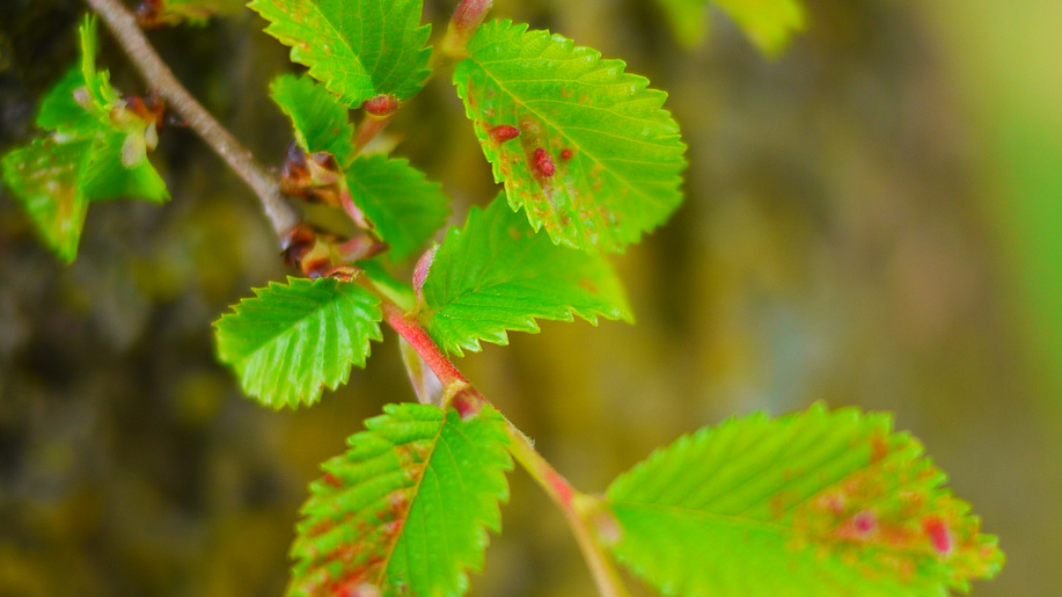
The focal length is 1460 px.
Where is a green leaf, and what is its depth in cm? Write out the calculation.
Position in the image: (800, 522)
Edges: (605, 500), (996, 544)
Span in the image = sqrt((996 - 605)^2 + (544 - 500)^2) = 393 px
Real span: about 3.3 cm
Depth = focal length * real span / span in the image = 1460 * 3.3 / 393 = 12.3 cm
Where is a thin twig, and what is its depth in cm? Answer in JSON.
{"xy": [286, 215], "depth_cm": 13.4}
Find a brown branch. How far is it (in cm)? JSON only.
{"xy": [154, 67], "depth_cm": 14.1}
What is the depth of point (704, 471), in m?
0.123
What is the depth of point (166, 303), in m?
0.190
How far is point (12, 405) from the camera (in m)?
0.186
